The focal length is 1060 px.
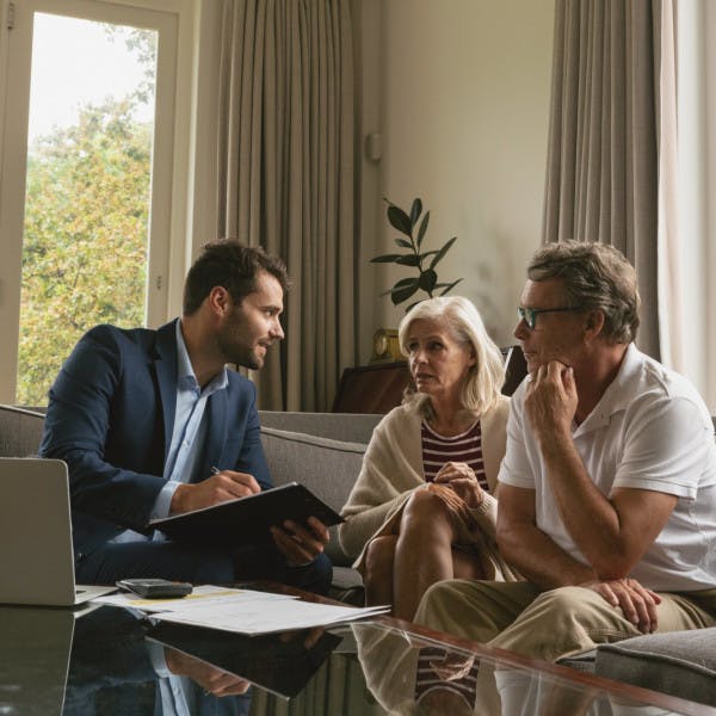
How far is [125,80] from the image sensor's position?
514 cm

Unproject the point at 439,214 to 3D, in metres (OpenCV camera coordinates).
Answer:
(0.36, -0.64, 4.68)

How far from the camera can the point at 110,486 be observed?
213cm

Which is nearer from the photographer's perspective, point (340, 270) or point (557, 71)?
point (557, 71)

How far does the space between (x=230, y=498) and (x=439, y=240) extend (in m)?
2.87

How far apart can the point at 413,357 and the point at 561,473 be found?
1.05m

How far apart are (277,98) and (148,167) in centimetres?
71

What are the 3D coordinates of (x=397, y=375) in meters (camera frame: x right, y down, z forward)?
(0.16, 0.07, 4.30)

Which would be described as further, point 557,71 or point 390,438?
point 557,71

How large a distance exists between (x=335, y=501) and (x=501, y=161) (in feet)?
5.96

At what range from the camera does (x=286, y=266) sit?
496 cm

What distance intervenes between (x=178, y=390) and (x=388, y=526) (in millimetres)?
579

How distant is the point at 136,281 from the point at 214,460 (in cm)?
279

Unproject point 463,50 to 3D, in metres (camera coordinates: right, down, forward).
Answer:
(0.45, -1.31, 4.52)

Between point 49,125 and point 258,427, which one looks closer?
point 258,427

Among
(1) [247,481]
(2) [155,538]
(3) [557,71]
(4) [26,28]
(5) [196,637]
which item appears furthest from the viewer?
(4) [26,28]

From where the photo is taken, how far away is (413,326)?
2777mm

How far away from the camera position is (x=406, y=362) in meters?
4.31

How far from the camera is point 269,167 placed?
498 centimetres

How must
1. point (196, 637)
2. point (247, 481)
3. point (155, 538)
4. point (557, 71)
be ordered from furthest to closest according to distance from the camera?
point (557, 71) → point (155, 538) → point (247, 481) → point (196, 637)

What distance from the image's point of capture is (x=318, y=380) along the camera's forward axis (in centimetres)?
502

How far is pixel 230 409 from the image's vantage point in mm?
2516

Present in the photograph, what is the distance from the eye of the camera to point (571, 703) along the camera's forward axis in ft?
3.07
